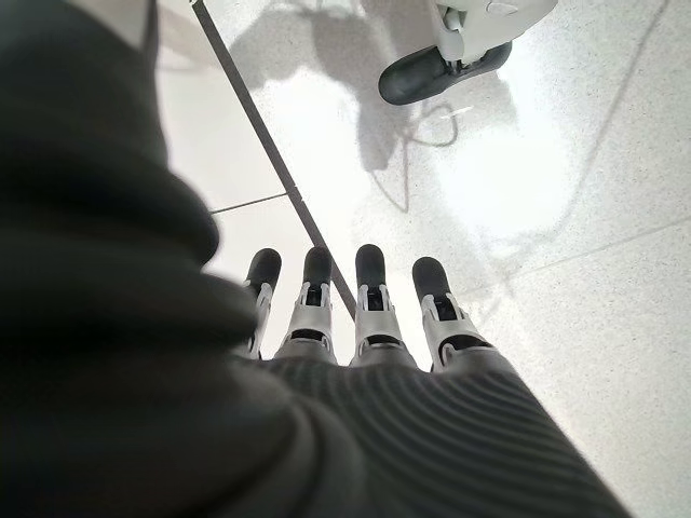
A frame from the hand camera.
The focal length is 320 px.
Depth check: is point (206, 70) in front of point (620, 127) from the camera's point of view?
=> no
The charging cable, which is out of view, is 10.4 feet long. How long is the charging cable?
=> 10.4 feet
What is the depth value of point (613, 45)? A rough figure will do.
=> Estimated at 409 millimetres.
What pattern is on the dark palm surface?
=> Curved parallel ridges
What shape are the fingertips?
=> Rounded, like capsule ends
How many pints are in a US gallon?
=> 8 pints
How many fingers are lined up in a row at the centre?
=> There are four fingers in the row.
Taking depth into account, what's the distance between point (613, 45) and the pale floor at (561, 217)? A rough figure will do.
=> I'd say 230 millimetres.
